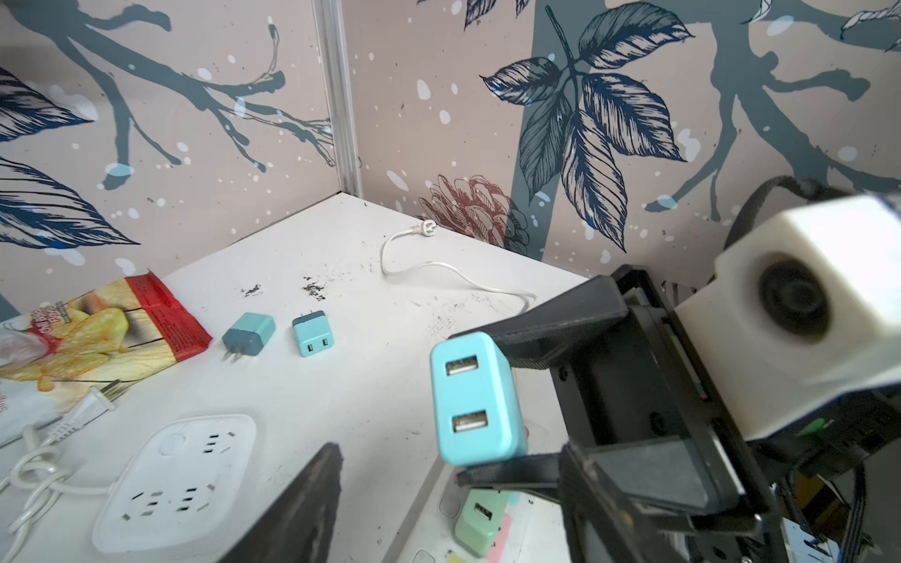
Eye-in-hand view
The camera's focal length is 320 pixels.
Which direction in the image should the power strip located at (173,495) move to be in line with the gripper? Say right or left.
right
Relative to where the power strip is, is the teal plug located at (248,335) closer to the lens or farther from it?
farther
If the goal is alignment with the teal plug, is the correct sideways move for the gripper right or left?
left
Picture-wise, does getting the teal plug to the power strip require moving it down or up?
down
